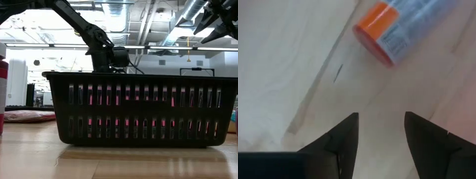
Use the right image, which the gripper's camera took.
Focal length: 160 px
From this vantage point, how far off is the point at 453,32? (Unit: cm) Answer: Approximately 11.4cm.
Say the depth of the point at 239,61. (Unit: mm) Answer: Approximately 129mm.
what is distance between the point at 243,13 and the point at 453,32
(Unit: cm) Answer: Approximately 15.5cm.
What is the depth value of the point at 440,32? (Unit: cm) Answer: Approximately 11.5cm.
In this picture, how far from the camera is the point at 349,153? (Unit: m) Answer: Approximately 0.075m.
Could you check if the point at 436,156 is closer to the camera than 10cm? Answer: Yes.
